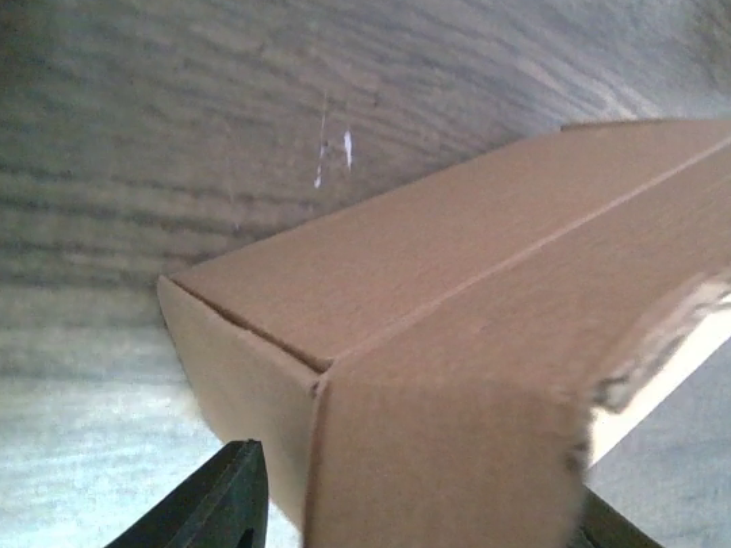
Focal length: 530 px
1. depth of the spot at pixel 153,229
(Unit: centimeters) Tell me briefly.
Relative to the camera, the spot at pixel 153,229 sits at a depth of 15 centimeters.
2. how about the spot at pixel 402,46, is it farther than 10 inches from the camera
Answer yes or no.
no
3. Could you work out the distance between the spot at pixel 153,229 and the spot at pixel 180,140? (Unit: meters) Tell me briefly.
Going straight from the spot at pixel 153,229 to the spot at pixel 180,140 covers 0.03 meters.
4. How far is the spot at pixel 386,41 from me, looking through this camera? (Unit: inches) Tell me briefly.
The z-distance from the camera to the spot at pixel 386,41 is 8 inches.
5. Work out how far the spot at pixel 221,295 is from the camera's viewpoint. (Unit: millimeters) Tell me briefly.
In camera coordinates, the spot at pixel 221,295 has a depth of 130 millimeters.
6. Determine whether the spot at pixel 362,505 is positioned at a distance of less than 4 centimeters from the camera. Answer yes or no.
no
